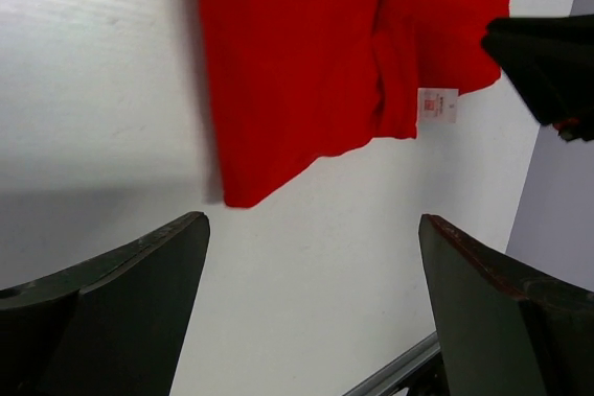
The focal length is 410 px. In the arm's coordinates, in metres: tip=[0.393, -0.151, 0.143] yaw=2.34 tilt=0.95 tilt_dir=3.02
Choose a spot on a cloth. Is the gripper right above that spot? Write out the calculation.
Cloth: pixel (330, 19)
Spot straight below the gripper: (153, 155)
Gap right in the picture ≈ 0.091 m
Gap up in the picture ≈ 0.072 m
Picture right, in the arm's axes = (cos(yaw), sin(yaw)) = (cos(2.34), sin(2.34)) = (-0.696, 0.718)
Picture up, in the arm's axes = (-sin(yaw), cos(yaw)) = (-0.718, -0.696)
Move = gap right * picture right + gap up * picture up = 0.091 * (-0.696, 0.718) + 0.072 * (-0.718, -0.696) = (-0.115, 0.015) m
Goal = tip + move = (0.393, -0.151) + (-0.115, 0.015) = (0.278, -0.136) m
Length of the move = sqrt((-0.115)^2 + 0.015^2) = 0.116 m
Lined up (within 0.02 m)? 0.116 >= 0.02, so no
